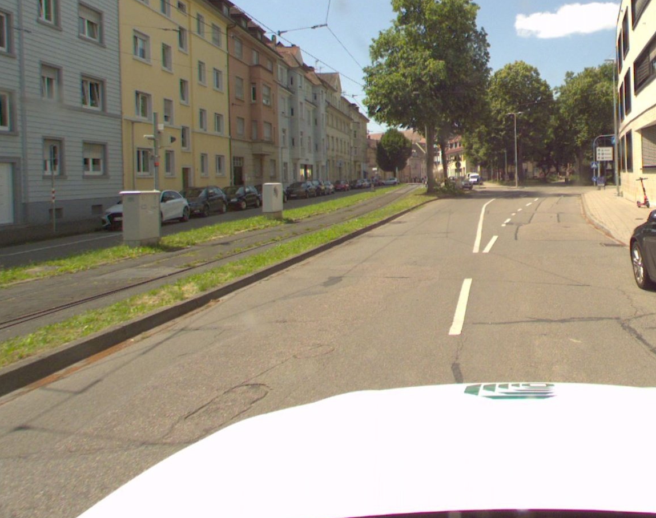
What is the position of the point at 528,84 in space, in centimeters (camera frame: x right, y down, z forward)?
(2722, -2357, 7082)

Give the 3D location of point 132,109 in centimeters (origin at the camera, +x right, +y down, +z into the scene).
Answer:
(-941, -772, 3192)

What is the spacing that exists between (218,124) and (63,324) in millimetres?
37873

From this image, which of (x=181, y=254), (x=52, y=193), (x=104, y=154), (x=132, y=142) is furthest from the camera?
(x=132, y=142)

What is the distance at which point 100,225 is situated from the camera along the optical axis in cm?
2610

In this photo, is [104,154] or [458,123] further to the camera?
[458,123]

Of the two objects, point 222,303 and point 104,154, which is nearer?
point 222,303

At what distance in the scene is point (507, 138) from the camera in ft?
221

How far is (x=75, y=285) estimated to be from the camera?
1068cm

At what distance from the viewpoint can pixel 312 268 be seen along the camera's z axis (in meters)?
10.8

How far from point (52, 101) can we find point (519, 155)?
5672 cm

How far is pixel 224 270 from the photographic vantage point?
1072 centimetres

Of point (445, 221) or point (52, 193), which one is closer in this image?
point (445, 221)

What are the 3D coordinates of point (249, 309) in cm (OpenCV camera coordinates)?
(-84, 58, 762)

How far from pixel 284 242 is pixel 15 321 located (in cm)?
805

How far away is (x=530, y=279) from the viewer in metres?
7.83

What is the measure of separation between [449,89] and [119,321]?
1410 inches

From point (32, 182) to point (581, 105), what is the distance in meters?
62.5

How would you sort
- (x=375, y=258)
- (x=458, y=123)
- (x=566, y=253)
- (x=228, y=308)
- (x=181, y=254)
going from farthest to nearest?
(x=458, y=123) → (x=181, y=254) → (x=375, y=258) → (x=566, y=253) → (x=228, y=308)

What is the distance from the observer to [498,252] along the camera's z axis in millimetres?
10806

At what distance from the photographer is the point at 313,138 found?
72.4m

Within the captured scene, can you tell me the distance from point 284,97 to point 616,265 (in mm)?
54098

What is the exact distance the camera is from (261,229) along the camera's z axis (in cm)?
2056
